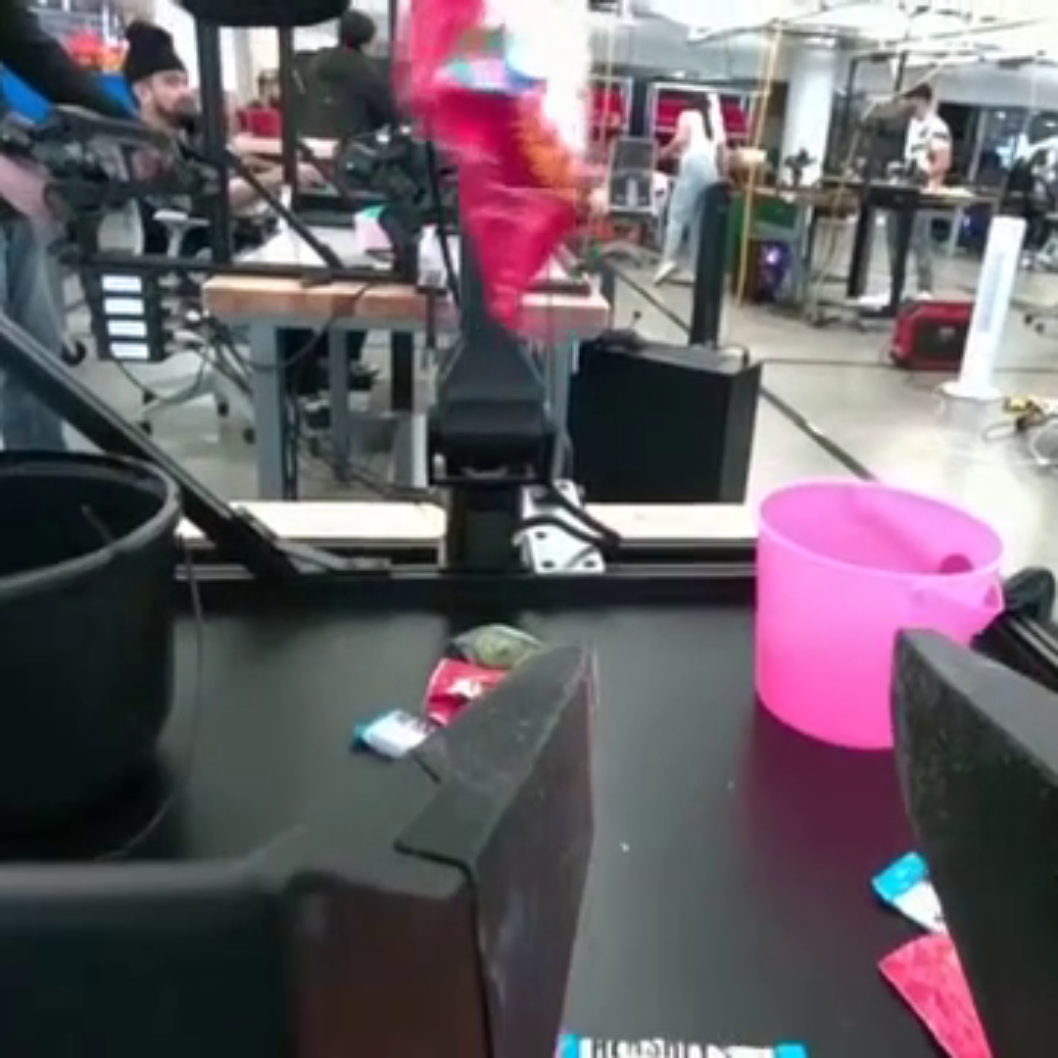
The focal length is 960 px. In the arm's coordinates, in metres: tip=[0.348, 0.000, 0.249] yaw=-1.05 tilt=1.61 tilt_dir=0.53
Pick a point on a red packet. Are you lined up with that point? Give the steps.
Red packet: at (924, 974)
Spot straight below the gripper: below the image
Error right in the image ≈ 0.121 m
Error up in the image ≈ 0.211 m
Image right, in the arm's axes = (cos(yaw), sin(yaw)) = (cos(-1.05), sin(-1.05)) = (0.498, -0.867)
Image up, in the arm's axes = (-sin(yaw), cos(yaw)) = (0.867, 0.498)
Move = error right × image right + error up × image up = 0.121 × (0.498, -0.867) + 0.211 × (0.867, 0.498) = (0.243, 0.000) m
New position = tip + move = (0.348, 0.000) + (0.243, 0.000) = (0.591, 0.000) m
Distance to move = √(0.243² + 0.000²) = 0.243 m
Lined up (within 0.02 m)? 0.243 ≥ 0.02, so no
